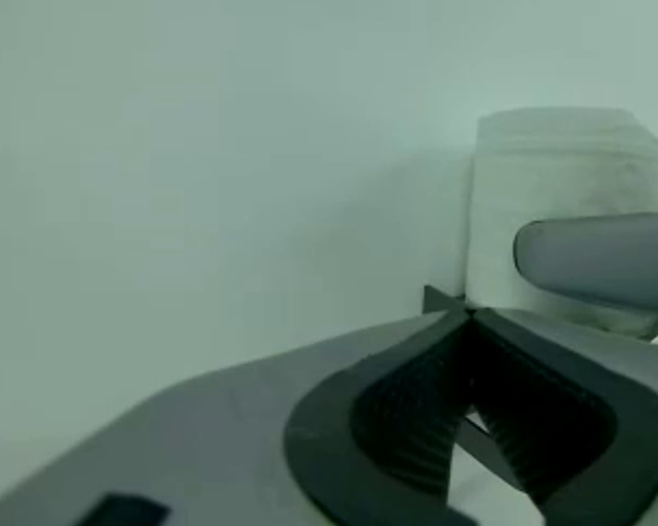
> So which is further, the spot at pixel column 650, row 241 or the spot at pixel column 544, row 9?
The spot at pixel column 544, row 9.
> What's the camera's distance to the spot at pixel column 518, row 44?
~16.6 cm.
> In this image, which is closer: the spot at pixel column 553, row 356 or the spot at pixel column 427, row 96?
The spot at pixel column 553, row 356.
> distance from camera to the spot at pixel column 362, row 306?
~17.7 cm.
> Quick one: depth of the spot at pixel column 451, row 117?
~16.6 cm.
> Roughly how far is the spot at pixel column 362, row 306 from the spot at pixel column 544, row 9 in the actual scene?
~26.1 cm.
